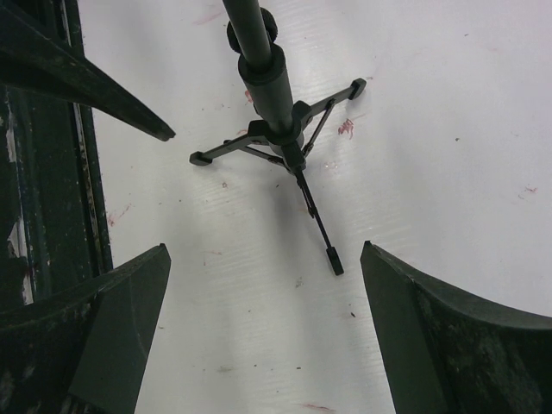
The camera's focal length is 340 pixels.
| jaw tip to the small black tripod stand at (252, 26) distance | 88 millimeters. |
